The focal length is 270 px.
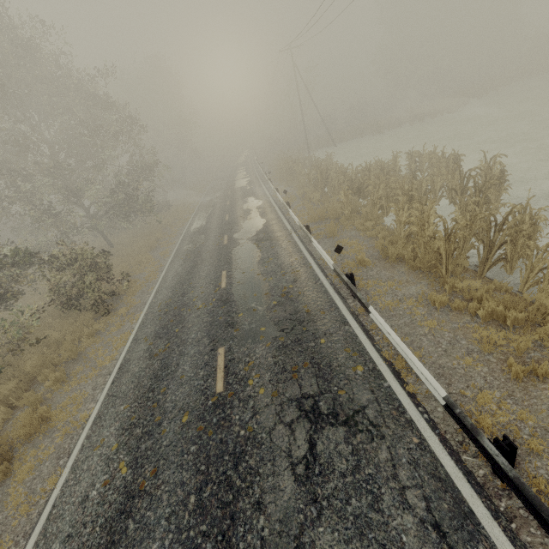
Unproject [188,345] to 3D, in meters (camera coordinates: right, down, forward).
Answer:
(-2.64, 2.16, 8.39)

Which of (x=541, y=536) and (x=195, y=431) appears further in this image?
(x=195, y=431)

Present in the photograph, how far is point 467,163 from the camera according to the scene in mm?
16891

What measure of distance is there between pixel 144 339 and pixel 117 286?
5.77 meters

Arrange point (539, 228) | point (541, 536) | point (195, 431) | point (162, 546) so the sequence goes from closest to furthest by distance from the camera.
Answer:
point (541, 536) < point (162, 546) < point (195, 431) < point (539, 228)

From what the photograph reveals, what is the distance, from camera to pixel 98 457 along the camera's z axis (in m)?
6.01

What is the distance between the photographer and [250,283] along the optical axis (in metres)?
10.6

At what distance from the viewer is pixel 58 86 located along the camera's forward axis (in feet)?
58.6

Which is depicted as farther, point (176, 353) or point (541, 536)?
point (176, 353)

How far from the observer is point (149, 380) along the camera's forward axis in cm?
762

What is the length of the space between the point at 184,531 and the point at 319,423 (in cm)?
269

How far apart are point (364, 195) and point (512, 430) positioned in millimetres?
13652

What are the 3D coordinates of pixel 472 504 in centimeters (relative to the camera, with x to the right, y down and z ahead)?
(262, 305, 363)

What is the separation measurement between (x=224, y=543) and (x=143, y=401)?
13.3 feet

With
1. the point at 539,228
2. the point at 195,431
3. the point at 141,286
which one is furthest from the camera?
the point at 141,286

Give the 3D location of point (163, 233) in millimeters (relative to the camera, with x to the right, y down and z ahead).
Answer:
(-9516, -3491, 23516)

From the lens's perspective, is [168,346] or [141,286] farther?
[141,286]

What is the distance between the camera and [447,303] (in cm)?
700

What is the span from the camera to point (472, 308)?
6449 millimetres

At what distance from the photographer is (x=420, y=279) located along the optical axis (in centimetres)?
772

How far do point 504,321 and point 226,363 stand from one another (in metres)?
6.51

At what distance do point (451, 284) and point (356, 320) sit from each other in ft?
8.70

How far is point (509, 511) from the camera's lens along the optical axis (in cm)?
356
